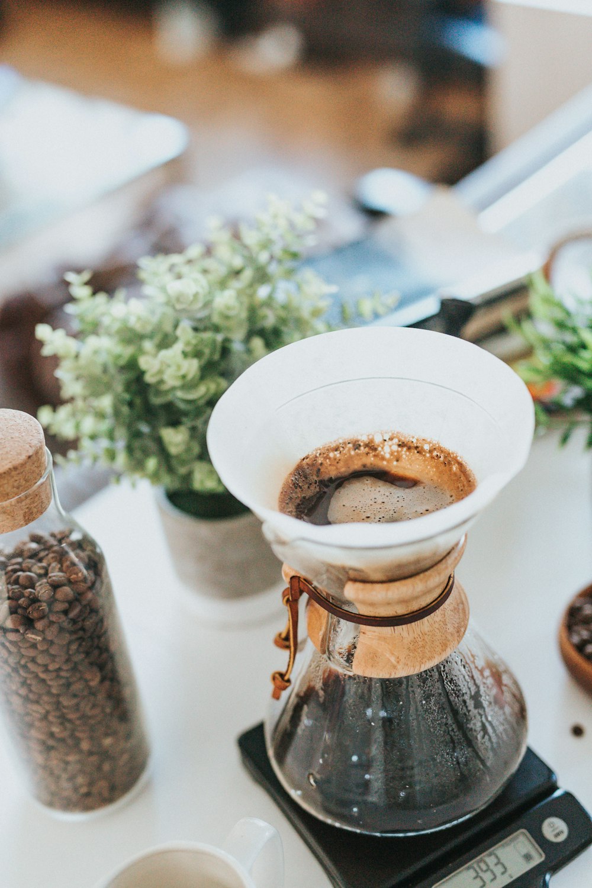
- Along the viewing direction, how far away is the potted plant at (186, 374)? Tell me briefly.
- In this image, the depth of the potted plant at (186, 374) is roughly 68.0 centimetres.
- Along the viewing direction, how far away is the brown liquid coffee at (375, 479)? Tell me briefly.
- In this image, the depth of the brown liquid coffee at (375, 479) is roughly 60.3 centimetres.
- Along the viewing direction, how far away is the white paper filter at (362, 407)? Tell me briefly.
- In this image, the depth of the white paper filter at (362, 407) is roughly 60.6 centimetres.
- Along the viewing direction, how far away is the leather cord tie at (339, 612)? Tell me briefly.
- In this image, the depth of the leather cord tie at (339, 612) is roughly 57.6 centimetres.
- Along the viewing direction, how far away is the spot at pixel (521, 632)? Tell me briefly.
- In this image, the depth of the spot at pixel (521, 632) is roughly 77.9 centimetres.
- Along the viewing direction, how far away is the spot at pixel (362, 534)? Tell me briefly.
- In this image, the depth of the spot at pixel (362, 534) is roughly 51.0 centimetres.
